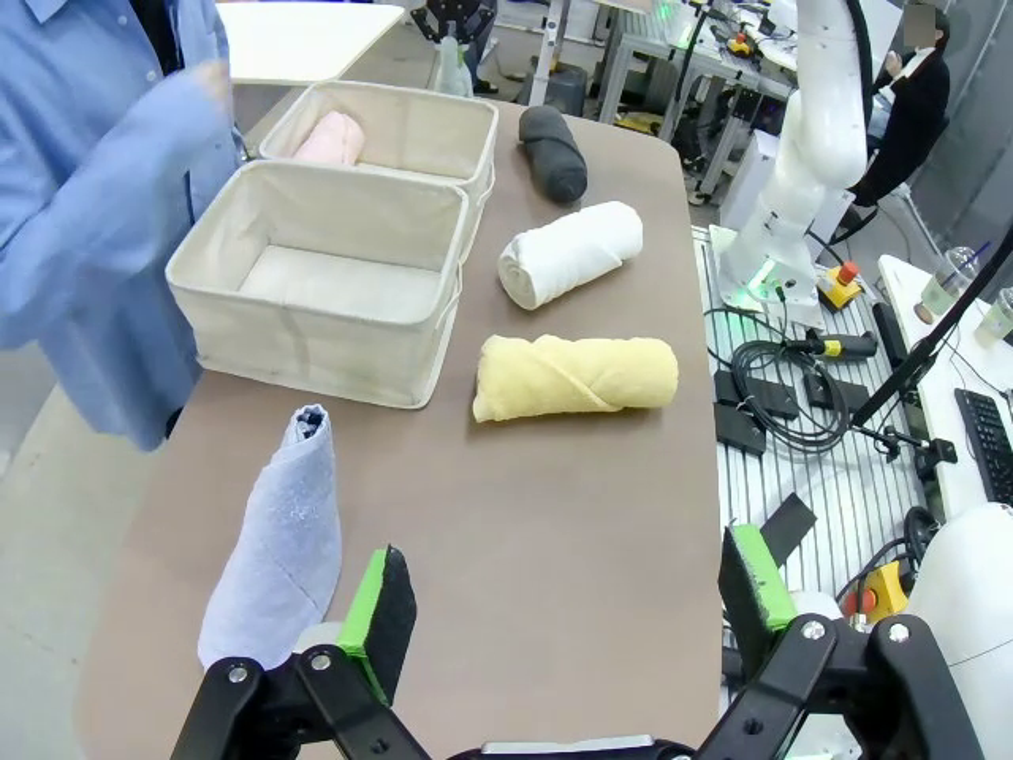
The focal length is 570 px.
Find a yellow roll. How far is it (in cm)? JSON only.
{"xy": [573, 379], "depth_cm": 57.8}
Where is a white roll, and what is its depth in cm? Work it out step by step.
Pixel: (570, 255)
Endpoints: (555, 220), (587, 283)
Size in pixels = sqrt((587 - 555)^2 + (283 - 220)^2) = 71 px
Physical size ≈ 8.9 cm
Depth = focal length * physical size / size in pixels = 570 * 8.9 / 71 = 71.5 cm
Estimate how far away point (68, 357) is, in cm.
56.0
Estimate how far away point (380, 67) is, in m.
3.079
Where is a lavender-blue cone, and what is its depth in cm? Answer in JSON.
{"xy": [287, 547], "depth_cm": 40.8}
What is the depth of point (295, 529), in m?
0.410
